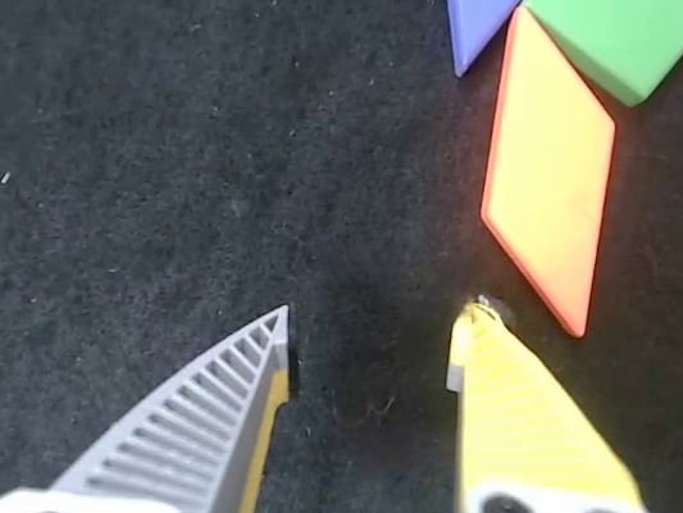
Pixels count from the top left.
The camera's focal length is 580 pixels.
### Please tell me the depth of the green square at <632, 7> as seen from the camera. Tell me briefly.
Somewhere near 129 mm.

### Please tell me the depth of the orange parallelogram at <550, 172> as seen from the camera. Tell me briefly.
Somewhere near 129 mm.

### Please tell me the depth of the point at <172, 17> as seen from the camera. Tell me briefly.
Somewhere near 138 mm.

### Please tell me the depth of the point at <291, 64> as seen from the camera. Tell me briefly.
Somewhere near 137 mm.

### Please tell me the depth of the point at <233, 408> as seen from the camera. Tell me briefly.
Somewhere near 98 mm.

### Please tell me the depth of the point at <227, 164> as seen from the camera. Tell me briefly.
Somewhere near 138 mm.

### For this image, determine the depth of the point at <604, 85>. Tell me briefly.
Its depth is about 133 mm.

